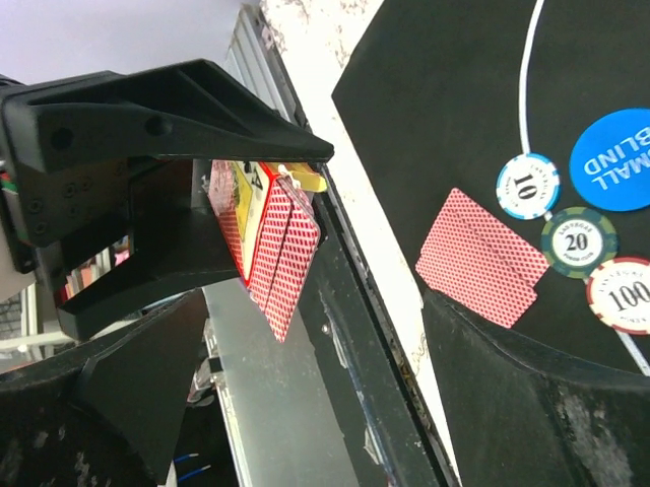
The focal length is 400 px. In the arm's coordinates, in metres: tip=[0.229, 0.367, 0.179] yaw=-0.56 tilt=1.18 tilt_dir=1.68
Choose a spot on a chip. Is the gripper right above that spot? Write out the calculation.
Chip: pixel (579, 237)
Where the gripper would land: (546, 266)
Gap right in the picture ≈ 0.020 m
Gap up in the picture ≈ 0.017 m
Picture right, in the arm's axes = (cos(yaw), sin(yaw)) = (cos(-0.56), sin(-0.56)) = (0.847, -0.531)
Picture up, in the arm's axes = (-sin(yaw), cos(yaw)) = (0.531, 0.847)
Move = gap right · picture right + gap up · picture up = 0.020 · (0.847, -0.531) + 0.017 · (0.531, 0.847) = (0.026, 0.004) m
New position = tip + move = (0.229, 0.367) + (0.026, 0.004) = (0.255, 0.371) m
Length of the move = √(0.026² + 0.004²) = 0.026 m
Lined up (within 0.02 m)? 0.026 ≥ 0.02, so no
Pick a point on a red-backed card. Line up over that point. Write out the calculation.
Red-backed card: pixel (459, 266)
Where the gripper would land: (546, 266)
Gap right in the picture ≈ -0.065 m
Gap up in the picture ≈ -0.005 m
Picture right, in the arm's axes = (cos(yaw), sin(yaw)) = (cos(-0.56), sin(-0.56)) = (0.847, -0.531)
Picture up, in the arm's axes = (-sin(yaw), cos(yaw)) = (0.531, 0.847)
Move = gap right · picture right + gap up · picture up = -0.065 · (0.847, -0.531) + (-0.005) · (0.531, 0.847) = (-0.058, 0.030) m
New position = tip + move = (0.229, 0.367) + (-0.058, 0.030) = (0.171, 0.397) m
Length of the move = √((-0.058)² + 0.030²) = 0.065 m
Lined up before the move (within 0.02 m)? 0.065 ≥ 0.02, so no
